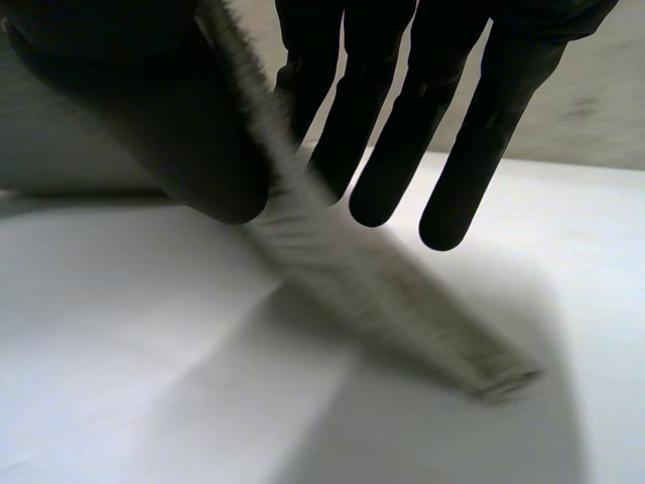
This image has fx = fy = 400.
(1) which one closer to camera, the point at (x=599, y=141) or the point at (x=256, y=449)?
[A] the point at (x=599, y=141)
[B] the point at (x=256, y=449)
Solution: [B] the point at (x=256, y=449)
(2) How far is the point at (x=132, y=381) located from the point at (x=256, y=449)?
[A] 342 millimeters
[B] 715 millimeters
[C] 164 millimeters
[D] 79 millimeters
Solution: [D] 79 millimeters
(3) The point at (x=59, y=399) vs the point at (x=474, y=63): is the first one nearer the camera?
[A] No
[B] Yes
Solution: [B] Yes
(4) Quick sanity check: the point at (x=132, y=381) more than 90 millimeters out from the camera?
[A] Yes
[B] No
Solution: [A] Yes
